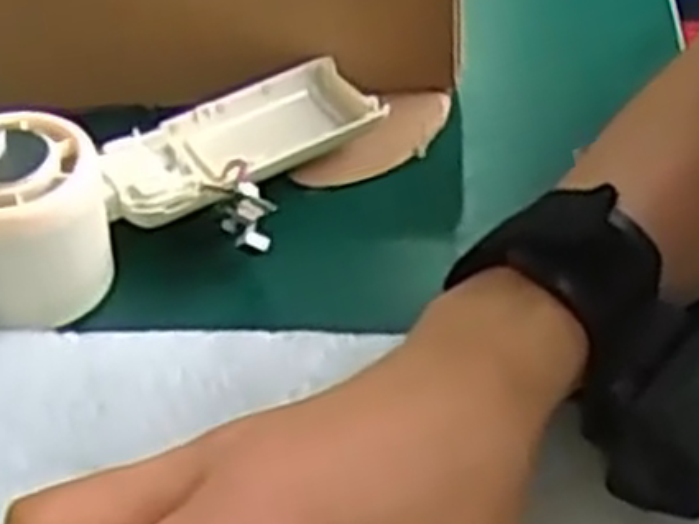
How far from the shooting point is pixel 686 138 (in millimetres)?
379

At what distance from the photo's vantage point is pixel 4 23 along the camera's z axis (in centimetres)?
47.1

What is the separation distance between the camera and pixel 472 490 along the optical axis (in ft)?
0.970

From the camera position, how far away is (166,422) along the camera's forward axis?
375mm

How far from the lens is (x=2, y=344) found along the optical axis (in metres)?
0.400

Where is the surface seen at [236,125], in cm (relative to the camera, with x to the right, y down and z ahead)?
(-4.3, -5.2, 47.0)

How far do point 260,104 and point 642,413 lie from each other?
0.680 feet

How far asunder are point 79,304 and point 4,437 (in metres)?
0.061

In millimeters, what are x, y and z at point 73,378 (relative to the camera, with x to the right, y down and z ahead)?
(-87, 37, 391)

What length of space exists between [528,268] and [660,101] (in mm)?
99

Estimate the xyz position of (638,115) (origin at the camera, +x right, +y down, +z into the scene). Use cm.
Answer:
(9.3, -4.7, 39.7)

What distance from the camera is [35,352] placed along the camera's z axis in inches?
15.68

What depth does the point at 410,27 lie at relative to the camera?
47.5 centimetres

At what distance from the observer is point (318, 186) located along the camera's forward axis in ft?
1.525

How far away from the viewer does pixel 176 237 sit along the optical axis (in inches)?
17.21
